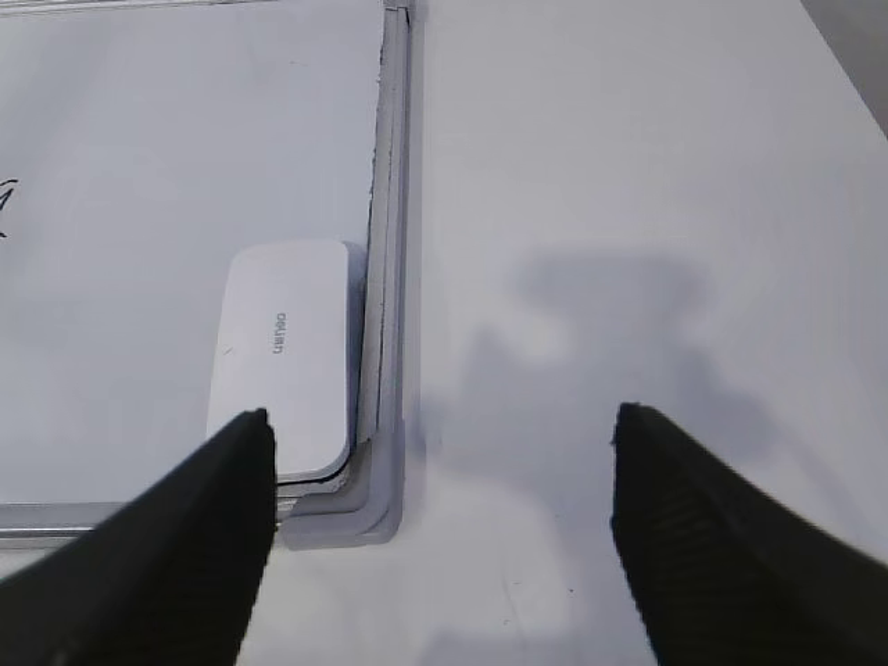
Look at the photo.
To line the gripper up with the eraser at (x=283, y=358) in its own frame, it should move 7.1 centimetres left and 8.2 centimetres down.
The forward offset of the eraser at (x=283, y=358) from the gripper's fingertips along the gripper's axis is 18.6 centimetres.
